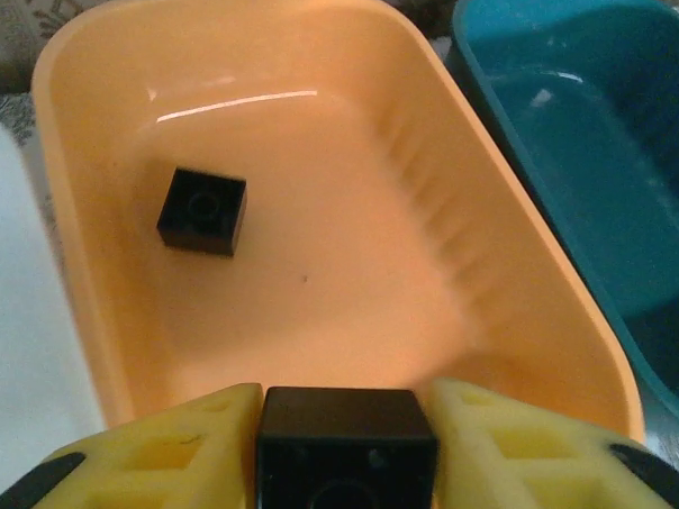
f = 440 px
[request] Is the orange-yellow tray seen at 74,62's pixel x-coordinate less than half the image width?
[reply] yes
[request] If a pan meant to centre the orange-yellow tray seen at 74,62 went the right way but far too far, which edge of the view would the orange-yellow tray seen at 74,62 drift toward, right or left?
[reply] right
